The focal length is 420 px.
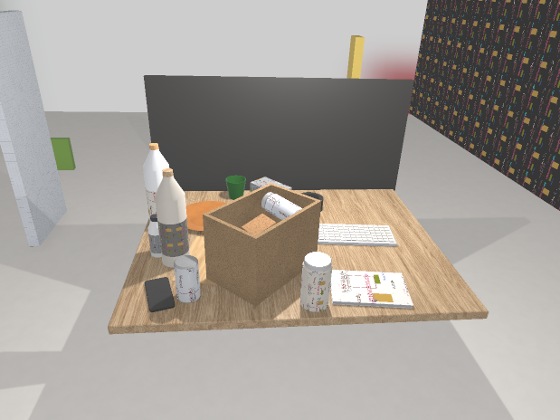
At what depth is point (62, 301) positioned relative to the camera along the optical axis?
220.2 cm

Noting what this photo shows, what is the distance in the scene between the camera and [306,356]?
6.306 ft

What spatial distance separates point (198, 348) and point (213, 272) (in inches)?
32.88

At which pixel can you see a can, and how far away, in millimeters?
[187, 279], 1148 millimeters

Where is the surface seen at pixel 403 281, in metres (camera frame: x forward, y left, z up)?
(1.289, -0.377, -0.219)

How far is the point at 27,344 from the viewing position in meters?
1.94

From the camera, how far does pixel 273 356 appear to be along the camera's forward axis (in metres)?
1.92

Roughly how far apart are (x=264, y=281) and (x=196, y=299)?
0.20 meters

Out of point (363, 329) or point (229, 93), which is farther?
point (363, 329)

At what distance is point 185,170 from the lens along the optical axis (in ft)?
5.92

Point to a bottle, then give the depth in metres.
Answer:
(171,219), 1.259 metres

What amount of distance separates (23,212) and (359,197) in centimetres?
200.5

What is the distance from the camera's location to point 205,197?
1.79m

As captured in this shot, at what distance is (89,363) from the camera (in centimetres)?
184.8

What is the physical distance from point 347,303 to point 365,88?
92.5 cm

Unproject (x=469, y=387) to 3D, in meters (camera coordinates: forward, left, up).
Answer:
(1.792, -0.805, -0.754)

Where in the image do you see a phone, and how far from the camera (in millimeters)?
(159, 294), 1206 millimeters

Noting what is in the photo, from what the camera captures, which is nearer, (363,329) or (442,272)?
(442,272)

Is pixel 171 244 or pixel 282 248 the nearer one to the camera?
pixel 282 248

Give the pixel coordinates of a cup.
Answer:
[235, 186]

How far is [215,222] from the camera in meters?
1.17
